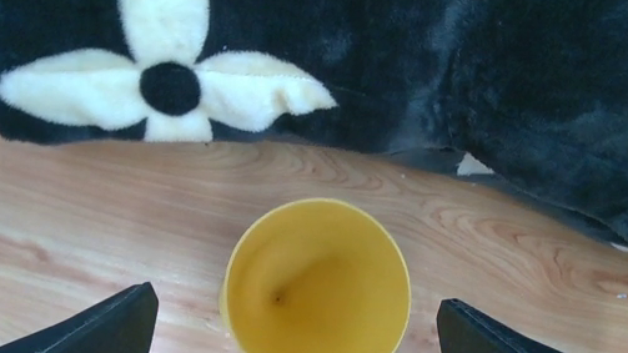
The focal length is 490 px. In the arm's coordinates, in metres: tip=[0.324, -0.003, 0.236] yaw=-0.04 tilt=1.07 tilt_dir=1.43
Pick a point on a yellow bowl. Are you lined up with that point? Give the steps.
Yellow bowl: at (316, 294)
Where the gripper would land if lowered straight down: (257, 318)
Error right in the picture ≈ 0.036 m
Error up in the picture ≈ 0.015 m
Picture right, in the arm's axes = (cos(yaw), sin(yaw)) = (cos(-0.04), sin(-0.04)) = (0.999, -0.040)
Picture up, in the arm's axes = (-sin(yaw), cos(yaw)) = (0.040, 0.999)
Move = error right × picture right + error up × picture up = 0.036 × (0.999, -0.040) + 0.015 × (0.040, 0.999) = (0.037, 0.014) m
Target = tip + move = (0.324, -0.003) + (0.037, 0.014) = (0.361, 0.011) m
Length of the move = √(0.037² + 0.014²) = 0.040 m
Lined up (within 0.02 m)? 0.040 ≥ 0.02, so no
